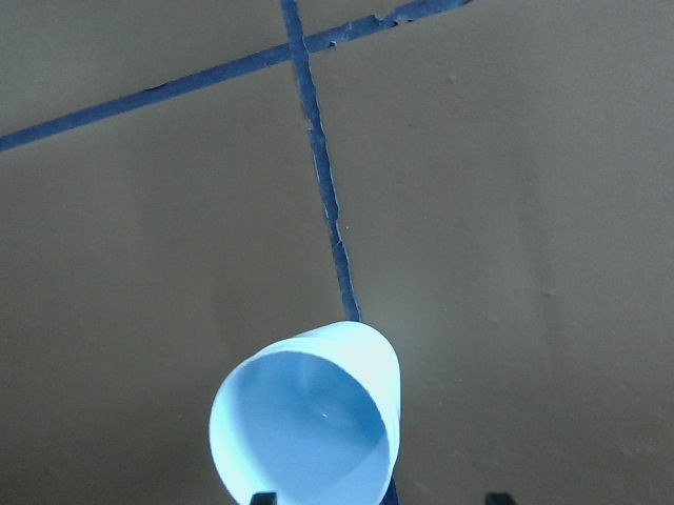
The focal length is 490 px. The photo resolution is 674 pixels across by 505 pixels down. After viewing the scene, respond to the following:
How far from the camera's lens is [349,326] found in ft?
0.893

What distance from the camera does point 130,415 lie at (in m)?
0.333

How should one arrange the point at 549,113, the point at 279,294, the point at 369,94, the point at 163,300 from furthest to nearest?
the point at 163,300 → the point at 279,294 → the point at 369,94 → the point at 549,113

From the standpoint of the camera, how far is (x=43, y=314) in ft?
1.128

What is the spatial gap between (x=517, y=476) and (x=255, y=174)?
23.2cm

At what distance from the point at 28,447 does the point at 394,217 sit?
1.042 feet

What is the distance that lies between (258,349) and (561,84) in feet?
0.751

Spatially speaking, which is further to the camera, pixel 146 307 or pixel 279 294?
pixel 146 307

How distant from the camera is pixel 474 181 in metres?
0.266

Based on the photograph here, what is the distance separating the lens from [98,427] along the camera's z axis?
34.0 cm

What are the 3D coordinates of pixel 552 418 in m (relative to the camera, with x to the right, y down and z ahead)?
(0.117, 0.092, 0.267)

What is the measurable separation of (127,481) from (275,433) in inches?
6.16

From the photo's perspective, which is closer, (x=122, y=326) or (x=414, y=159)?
(x=414, y=159)

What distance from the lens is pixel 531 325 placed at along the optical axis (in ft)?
0.870

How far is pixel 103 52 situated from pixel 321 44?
0.147m

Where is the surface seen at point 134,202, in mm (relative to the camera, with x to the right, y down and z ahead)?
(-134, -32, 319)

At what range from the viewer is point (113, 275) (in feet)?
1.074

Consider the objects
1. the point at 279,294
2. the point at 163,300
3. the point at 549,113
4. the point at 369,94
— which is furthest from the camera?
the point at 163,300

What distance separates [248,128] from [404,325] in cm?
15.1

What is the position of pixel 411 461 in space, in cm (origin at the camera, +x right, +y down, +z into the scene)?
(4.3, 12.5, 28.8)

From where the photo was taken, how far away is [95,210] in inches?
12.86

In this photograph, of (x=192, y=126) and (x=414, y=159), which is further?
(x=192, y=126)

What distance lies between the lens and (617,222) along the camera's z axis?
251mm
